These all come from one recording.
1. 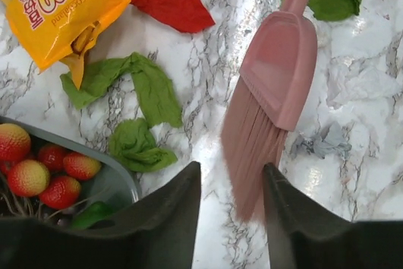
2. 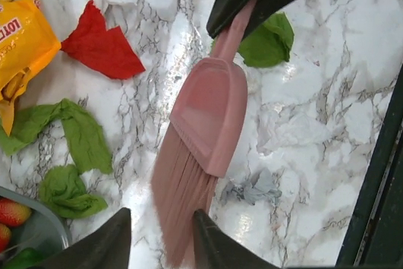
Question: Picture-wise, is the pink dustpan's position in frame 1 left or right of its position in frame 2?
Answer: right

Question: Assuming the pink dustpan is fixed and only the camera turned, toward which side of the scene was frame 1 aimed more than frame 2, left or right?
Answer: left

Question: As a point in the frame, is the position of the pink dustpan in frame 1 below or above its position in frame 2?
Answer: above

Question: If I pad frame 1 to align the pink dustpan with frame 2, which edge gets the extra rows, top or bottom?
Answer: top

